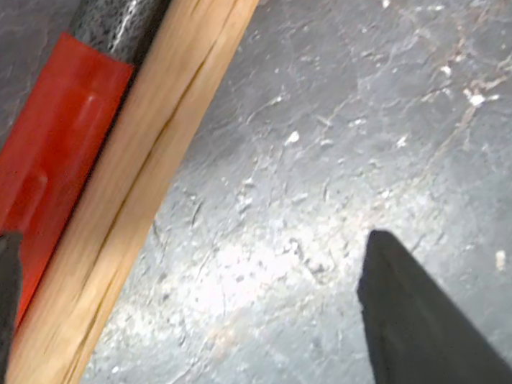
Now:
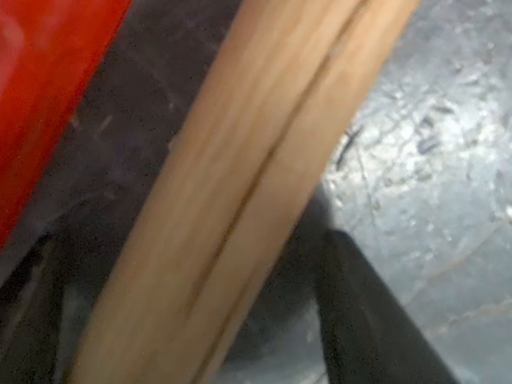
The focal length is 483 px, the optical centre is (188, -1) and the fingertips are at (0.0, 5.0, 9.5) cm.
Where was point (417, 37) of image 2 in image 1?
[232, 143]
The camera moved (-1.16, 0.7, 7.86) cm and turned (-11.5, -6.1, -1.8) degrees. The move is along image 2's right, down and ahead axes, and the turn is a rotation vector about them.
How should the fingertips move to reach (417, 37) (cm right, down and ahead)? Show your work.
Same point in image 1: (232, 143)
Lens distortion: small
Without the rotation = (232, 143) rotated by (11.5, 6.1, 1.8) degrees = (279, 45)
Shift in x = 279 - 417 = -138 px
Pixels from centre = 279 - 188 = 91 px
Depth = (focal length × move right - pixels from centre × move ahead) / shift = (483 × (-1.16) - 91 × 7.86) / (-138) = (-560.28 - 715.26) / (-138) = -1275.54 / (-138) = 9.2 cm
Right of the camera = (x - centre x) × depth / focal length = (417 - 188) × 9.2 / 483 = 4.4 cm
Down from the camera = (y - centre y) × depth / focal length = (37 - (-1)) × 9.2 / 483 = 0.7 cm
Offset = (right, down, depth) - fingertips = (4.4, 0.7, 9.2) - (0.0, 5.0, 9.5) = (4.4, -4.3, -0.3) cm
Between the fingers? no
